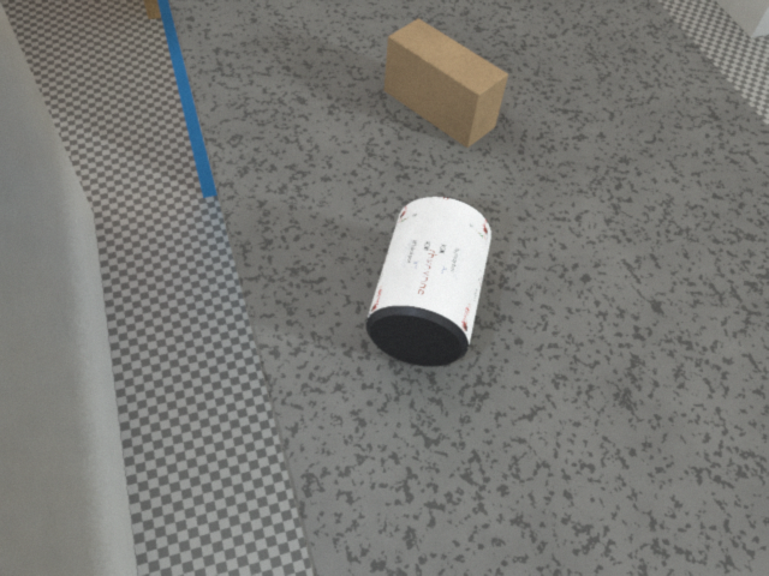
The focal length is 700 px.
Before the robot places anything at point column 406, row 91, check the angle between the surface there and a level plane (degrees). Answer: 90 degrees
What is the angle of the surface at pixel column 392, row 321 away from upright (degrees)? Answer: 1 degree
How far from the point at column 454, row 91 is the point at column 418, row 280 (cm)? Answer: 22.6 cm
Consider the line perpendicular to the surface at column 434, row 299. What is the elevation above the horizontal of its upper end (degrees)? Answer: 80 degrees
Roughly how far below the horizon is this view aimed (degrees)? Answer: 56 degrees
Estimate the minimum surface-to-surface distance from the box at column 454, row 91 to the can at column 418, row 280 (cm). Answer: 12.9 cm
